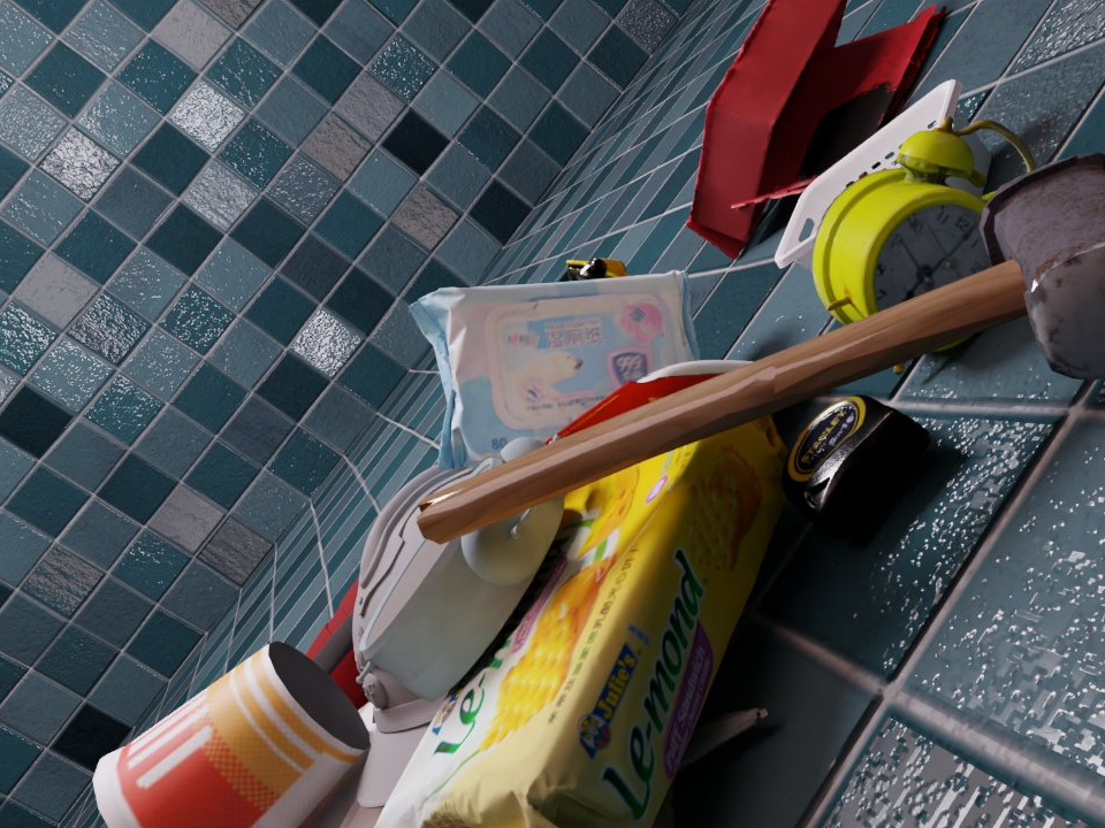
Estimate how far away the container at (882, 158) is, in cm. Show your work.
Endpoints: (773, 260), (989, 155)
Real span ~ 14.0 cm
Apparent span = sqrt((989 - 773)**2 + (260 - 155)**2) = 240 px
Focal length ~ 1060 px
Depth = focal length * real span / apparent span = 1060 * 14.0 / 240 = 61.8 cm
